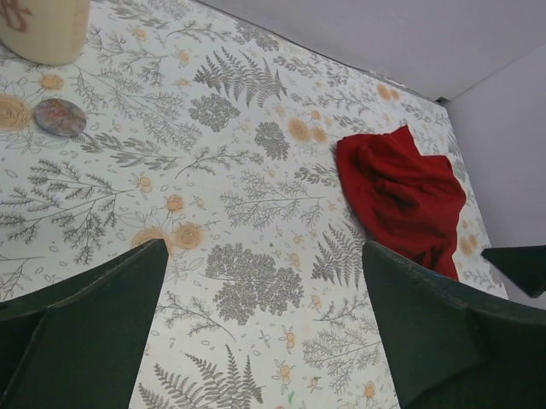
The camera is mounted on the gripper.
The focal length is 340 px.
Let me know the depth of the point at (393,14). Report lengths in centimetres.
Approx. 58.9 cm
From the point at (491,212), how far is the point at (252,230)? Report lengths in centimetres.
Approx. 63.7 cm
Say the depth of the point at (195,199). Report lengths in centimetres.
Approx. 37.9 cm
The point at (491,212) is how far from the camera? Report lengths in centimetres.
Approx. 75.6 cm
